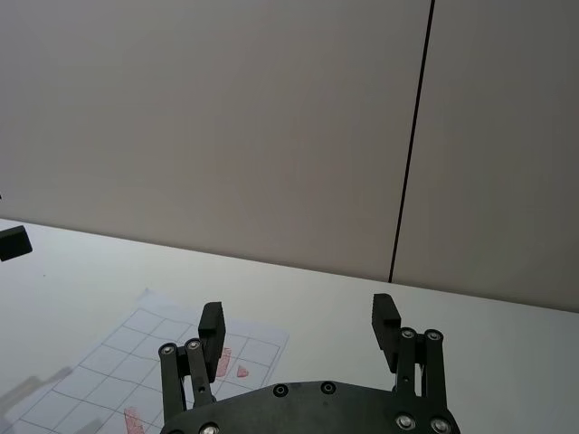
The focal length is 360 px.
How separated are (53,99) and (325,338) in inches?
22.26

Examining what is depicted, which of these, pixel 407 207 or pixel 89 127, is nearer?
pixel 407 207

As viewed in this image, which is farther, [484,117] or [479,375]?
[484,117]

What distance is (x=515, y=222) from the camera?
46.9cm

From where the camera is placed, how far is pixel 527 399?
1.221 ft

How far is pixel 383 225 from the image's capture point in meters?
0.519

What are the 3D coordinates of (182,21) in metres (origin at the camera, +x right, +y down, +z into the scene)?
(-0.142, -0.266, 0.478)

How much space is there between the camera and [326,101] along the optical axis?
47.2 cm

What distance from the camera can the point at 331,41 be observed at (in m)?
0.441

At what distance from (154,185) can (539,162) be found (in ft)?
1.826

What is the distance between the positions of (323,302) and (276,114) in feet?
0.888

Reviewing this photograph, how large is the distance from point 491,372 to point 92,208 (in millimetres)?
665

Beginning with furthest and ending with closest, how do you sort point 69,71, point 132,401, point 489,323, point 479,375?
point 69,71, point 489,323, point 479,375, point 132,401

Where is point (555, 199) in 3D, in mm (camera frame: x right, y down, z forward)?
(338, -23, 444)

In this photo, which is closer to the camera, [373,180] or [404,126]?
[404,126]

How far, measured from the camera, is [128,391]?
355mm

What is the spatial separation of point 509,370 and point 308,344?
9.15 inches

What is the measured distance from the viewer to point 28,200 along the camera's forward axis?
68.0 centimetres

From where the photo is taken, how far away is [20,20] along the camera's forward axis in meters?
0.533

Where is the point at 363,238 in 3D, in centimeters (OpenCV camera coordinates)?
(11.3, 3.1, 53.5)

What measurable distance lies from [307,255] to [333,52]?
0.298m

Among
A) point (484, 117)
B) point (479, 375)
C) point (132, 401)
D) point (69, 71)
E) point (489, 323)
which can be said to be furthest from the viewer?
point (69, 71)

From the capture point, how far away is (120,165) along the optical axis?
59.7 cm
